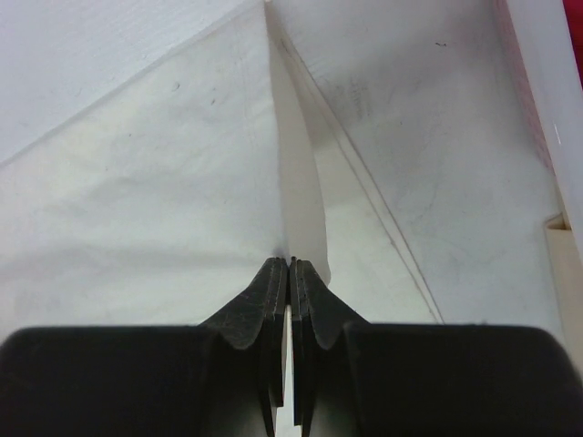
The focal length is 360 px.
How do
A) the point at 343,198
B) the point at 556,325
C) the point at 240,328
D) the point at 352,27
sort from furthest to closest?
the point at 556,325 → the point at 343,198 → the point at 352,27 → the point at 240,328

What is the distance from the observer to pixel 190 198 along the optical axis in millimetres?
247

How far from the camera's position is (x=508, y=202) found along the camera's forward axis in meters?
0.24

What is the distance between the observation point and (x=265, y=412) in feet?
0.20

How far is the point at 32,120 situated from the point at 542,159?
1.081 ft

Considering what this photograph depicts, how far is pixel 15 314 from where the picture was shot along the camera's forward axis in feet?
0.98

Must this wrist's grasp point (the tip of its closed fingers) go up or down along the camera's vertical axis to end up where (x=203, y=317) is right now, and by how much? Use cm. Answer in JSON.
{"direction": "down", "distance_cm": 6.0}

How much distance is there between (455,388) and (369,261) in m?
0.24

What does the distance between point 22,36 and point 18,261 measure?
16.3cm

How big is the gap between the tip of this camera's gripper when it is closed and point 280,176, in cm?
10.2

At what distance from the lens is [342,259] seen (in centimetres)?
26.4

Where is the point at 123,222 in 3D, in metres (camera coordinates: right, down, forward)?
(-0.125, 0.002, 0.256)

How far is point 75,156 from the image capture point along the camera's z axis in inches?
9.37

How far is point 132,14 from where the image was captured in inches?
8.05

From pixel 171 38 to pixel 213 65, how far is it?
0.093ft

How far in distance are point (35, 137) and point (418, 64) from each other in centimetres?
25.0

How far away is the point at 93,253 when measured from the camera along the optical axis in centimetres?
26.7

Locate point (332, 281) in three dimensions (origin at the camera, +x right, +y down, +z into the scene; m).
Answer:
(0.027, 0.046, 0.272)

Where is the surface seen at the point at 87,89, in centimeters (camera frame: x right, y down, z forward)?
(-13.2, -8.2, 22.2)

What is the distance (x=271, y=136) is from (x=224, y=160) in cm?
3.5

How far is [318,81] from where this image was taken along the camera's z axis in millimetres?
216

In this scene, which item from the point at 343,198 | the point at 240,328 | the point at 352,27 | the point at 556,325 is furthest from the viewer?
the point at 556,325

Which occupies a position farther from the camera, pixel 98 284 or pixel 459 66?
pixel 98 284

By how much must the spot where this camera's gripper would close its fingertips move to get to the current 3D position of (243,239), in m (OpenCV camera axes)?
(-0.036, -0.005, 0.109)

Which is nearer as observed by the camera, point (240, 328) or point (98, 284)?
point (240, 328)

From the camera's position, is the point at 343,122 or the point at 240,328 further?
the point at 343,122

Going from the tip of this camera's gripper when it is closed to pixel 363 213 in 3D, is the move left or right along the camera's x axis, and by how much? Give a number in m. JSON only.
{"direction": "right", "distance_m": 0.049}
